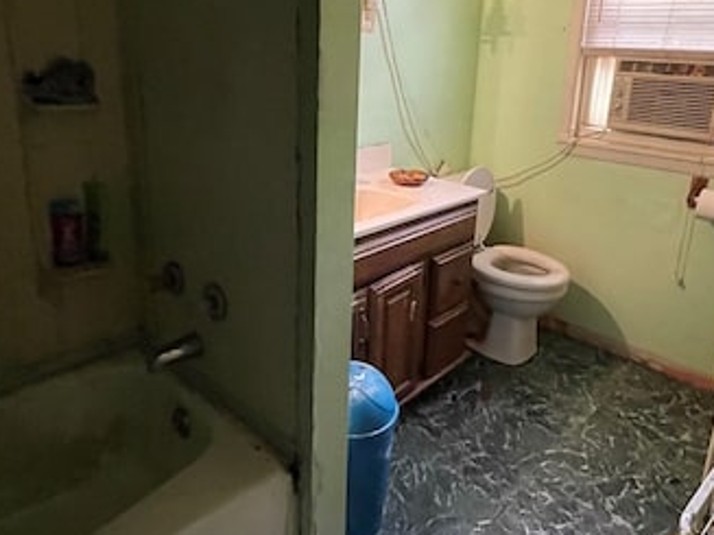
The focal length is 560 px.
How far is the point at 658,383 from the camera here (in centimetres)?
236

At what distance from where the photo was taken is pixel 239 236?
130 centimetres

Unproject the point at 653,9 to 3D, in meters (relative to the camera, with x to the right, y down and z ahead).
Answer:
(1.21, -1.05, 2.07)

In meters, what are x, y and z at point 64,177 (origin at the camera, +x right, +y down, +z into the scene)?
(-0.77, -0.25, 1.50)

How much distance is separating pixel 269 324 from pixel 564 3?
76.8 inches

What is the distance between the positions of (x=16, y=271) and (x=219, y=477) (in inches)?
30.1

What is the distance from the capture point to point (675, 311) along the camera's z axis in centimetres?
233

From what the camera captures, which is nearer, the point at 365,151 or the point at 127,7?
the point at 127,7

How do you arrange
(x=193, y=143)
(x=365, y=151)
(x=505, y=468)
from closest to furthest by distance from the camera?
(x=193, y=143) < (x=505, y=468) < (x=365, y=151)

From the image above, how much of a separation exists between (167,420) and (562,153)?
194 centimetres

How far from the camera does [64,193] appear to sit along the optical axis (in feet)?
5.00

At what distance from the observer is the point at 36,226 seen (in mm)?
1512

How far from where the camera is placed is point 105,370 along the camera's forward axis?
1667 millimetres

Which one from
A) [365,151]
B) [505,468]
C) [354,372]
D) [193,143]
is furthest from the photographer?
[365,151]

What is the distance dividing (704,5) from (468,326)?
1.60 meters

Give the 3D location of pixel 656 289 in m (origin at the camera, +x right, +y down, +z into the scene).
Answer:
(1.30, 0.08, 2.36)

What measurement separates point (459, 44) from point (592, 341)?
1.54 metres

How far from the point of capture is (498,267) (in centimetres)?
250

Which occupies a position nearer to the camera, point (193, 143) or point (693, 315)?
point (193, 143)

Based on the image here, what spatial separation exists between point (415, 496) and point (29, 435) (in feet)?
3.62

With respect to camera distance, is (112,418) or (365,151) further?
(365,151)

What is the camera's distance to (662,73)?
7.02ft

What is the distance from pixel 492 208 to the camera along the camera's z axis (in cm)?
249
